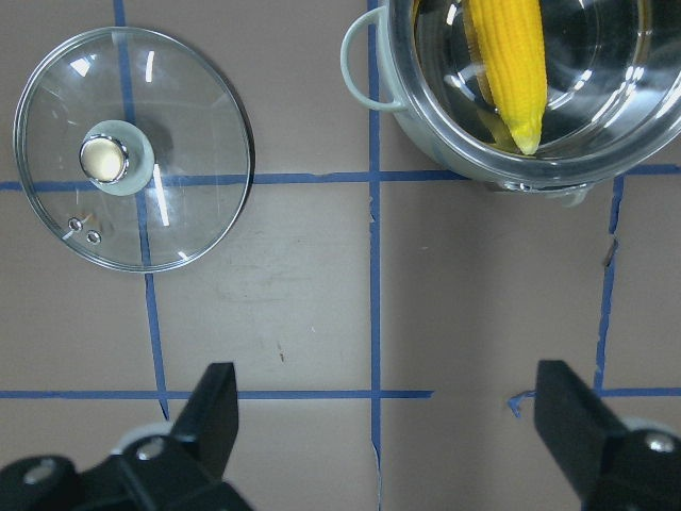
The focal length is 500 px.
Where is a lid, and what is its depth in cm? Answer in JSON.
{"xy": [171, 202], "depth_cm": 50.4}
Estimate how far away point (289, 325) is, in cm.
52.9
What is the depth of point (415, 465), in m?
0.56
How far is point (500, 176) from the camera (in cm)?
35.8
